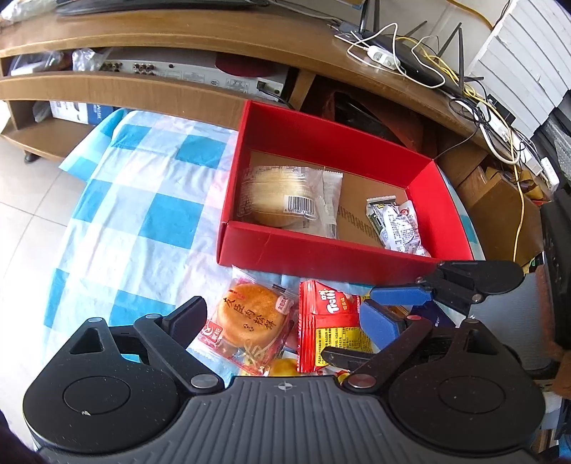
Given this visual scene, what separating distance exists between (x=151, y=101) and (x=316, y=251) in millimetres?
322

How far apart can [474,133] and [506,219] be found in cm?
24.6

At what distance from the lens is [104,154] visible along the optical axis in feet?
0.862

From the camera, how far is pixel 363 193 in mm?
355

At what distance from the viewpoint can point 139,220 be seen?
0.237 metres

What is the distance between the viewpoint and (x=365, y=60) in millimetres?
342

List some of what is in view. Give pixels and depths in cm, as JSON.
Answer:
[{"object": "wrapped bun", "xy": [278, 196], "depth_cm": 24.0}, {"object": "red box", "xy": [321, 250], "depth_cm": 21.5}, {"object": "red-yellow gummy packet", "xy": [328, 328], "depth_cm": 20.5}, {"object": "white snack packet", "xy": [396, 225], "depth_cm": 30.2}, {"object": "round pastry packet", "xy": [250, 318], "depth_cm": 19.4}, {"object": "wooden TV stand", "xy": [178, 39], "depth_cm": 23.4}]

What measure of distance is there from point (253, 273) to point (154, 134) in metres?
0.232

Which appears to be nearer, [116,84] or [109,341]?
[109,341]

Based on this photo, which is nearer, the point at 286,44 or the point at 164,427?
the point at 164,427

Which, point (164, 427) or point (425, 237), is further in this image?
point (425, 237)

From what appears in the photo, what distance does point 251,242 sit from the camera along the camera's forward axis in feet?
0.675

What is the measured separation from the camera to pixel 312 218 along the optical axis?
0.788 ft

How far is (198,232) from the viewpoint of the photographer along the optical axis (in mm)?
252

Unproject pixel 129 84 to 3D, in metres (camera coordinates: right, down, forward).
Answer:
(-0.226, -0.228, 0.290)

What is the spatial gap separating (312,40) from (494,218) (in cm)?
52.1

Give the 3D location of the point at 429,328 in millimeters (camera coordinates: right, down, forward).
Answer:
(54, 32, 85)

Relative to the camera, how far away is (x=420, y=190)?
368 millimetres
